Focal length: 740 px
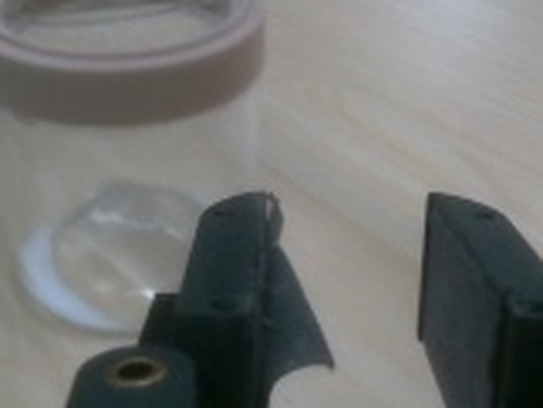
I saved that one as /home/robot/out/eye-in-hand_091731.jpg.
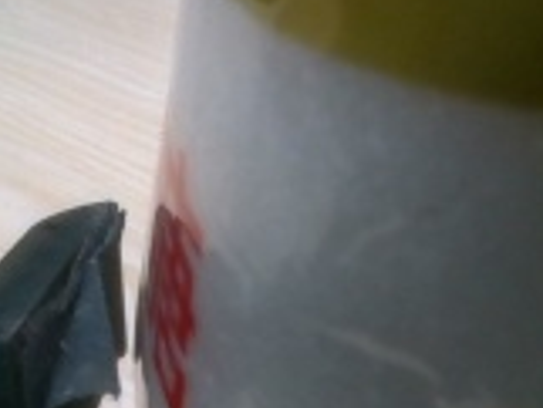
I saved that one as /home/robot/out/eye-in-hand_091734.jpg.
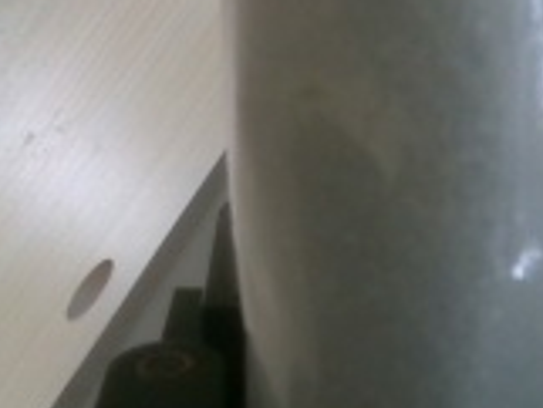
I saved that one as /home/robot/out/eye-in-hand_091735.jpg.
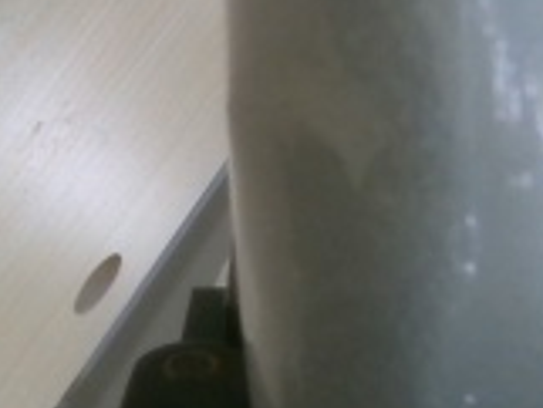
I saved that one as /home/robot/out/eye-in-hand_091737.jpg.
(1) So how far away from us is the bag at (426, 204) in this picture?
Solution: About 2.2in.
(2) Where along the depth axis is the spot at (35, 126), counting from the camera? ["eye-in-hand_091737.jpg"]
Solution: About 13.7in.
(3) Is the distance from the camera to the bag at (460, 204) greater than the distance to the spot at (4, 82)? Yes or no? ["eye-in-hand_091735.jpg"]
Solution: No.
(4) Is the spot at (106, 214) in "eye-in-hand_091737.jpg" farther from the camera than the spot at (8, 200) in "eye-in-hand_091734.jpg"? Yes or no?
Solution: Yes.
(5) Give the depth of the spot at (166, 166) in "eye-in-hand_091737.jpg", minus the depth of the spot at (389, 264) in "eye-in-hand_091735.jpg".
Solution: 19.0in.
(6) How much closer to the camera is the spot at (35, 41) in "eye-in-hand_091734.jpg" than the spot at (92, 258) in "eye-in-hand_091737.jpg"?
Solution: 3.3in.
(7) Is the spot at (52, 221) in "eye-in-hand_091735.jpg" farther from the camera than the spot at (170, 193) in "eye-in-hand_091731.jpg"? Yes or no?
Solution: Yes.
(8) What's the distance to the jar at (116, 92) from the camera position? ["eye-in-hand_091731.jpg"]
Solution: About 6.7in.
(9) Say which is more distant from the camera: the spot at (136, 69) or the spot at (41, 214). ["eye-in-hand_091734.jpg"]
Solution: The spot at (136, 69).
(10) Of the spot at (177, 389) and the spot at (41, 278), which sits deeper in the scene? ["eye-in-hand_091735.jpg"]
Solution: The spot at (41, 278).
